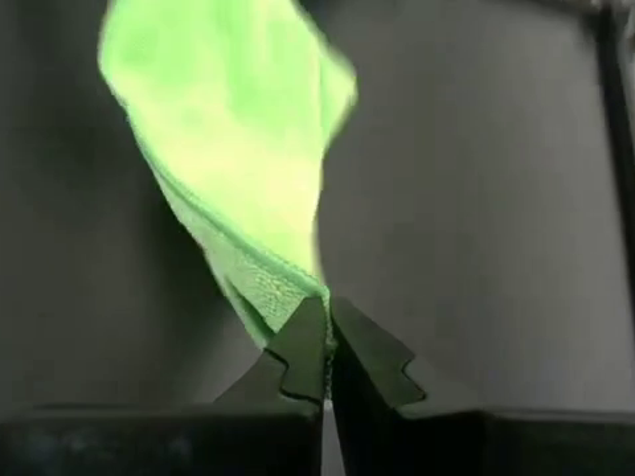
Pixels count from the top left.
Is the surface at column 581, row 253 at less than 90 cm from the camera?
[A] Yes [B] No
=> A
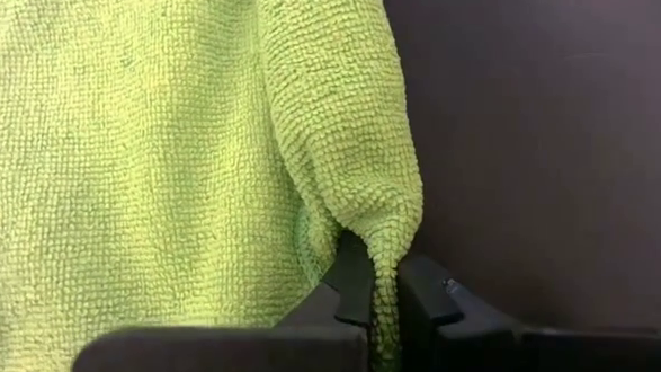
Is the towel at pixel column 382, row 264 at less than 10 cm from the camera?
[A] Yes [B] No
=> A
